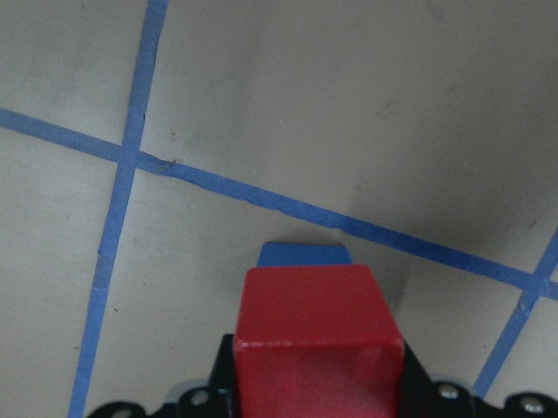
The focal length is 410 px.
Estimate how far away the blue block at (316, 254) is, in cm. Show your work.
Actual size ≈ 4.8 cm
Edges: (259, 254), (349, 254)
Size in the image = 349 − 259 = 90 px
Distance from the camera = focal length × actual size / size in the image = 410 × 4.8 / 90 = 21.9 cm
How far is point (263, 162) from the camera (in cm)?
21.6
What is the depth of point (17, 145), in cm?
22.2
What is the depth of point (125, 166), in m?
0.222
